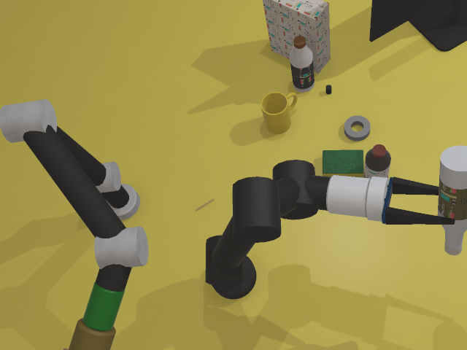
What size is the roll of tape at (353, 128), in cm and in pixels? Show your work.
Actual size: about 6.4 cm
Opposite edges: (344, 128), (370, 128)
Size in pixels = 370 - 344 = 26 px
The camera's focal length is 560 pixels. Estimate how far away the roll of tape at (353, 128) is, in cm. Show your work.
Distance from the camera = focal length * actual size / size in pixels = 560 * 6.4 / 26 = 137.8 cm
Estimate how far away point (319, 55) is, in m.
1.479
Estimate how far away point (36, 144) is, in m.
0.972
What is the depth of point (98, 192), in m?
0.982
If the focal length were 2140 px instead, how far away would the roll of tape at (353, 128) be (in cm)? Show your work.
Distance from the camera = focal length * actual size / size in pixels = 2140 * 6.4 / 26 = 526.8 cm
